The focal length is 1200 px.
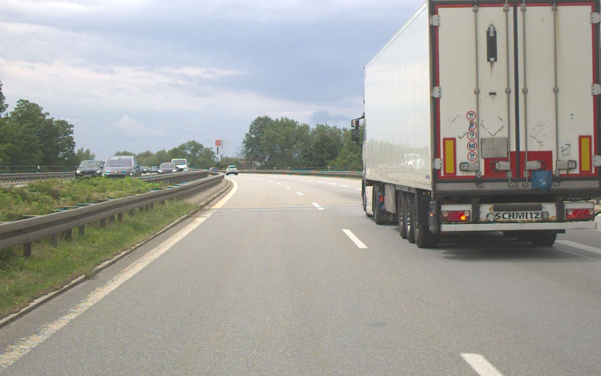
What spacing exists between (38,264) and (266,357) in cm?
702

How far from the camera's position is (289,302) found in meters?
14.0

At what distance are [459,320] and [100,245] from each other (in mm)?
9962

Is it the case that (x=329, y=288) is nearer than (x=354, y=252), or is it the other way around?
(x=329, y=288)

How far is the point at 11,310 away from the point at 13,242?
6.62ft

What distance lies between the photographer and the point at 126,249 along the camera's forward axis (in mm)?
20926

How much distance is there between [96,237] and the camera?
21.5 metres

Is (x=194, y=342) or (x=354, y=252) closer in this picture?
(x=194, y=342)

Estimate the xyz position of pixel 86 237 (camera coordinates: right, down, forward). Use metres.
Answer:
(-3.86, 0.88, 21.69)

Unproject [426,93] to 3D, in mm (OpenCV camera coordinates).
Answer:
(2122, -1580, 20328)

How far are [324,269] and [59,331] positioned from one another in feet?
23.7

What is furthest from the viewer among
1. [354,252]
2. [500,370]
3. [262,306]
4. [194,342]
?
[354,252]

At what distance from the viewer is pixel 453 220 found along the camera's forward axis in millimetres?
17088

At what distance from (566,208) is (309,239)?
805 centimetres

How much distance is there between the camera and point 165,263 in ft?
64.6

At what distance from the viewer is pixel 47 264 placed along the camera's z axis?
16.5 metres

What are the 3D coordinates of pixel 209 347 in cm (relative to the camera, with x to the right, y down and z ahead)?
(-79, 137, 1043)

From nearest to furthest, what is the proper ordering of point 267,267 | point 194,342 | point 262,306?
point 194,342 → point 262,306 → point 267,267

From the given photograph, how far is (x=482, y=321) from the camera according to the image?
478 inches

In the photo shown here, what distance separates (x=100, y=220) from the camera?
20.3m

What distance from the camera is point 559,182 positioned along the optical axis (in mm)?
17082

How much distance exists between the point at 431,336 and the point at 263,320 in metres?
1.99

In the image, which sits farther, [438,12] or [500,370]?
[438,12]
